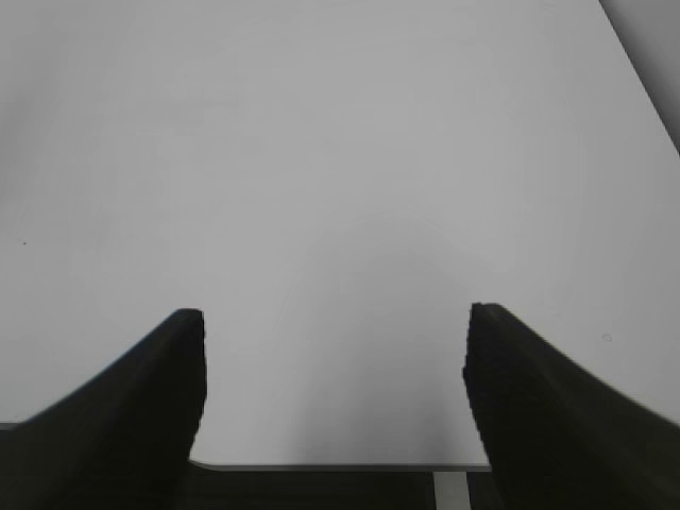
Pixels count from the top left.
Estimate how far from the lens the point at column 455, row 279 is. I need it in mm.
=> 391 mm
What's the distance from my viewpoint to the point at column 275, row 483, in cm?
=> 31.3 cm
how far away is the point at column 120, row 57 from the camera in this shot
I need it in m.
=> 0.536 m
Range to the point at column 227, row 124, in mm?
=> 483 mm
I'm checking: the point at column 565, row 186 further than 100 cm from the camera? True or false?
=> false
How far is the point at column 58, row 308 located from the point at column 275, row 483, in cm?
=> 19.7 cm
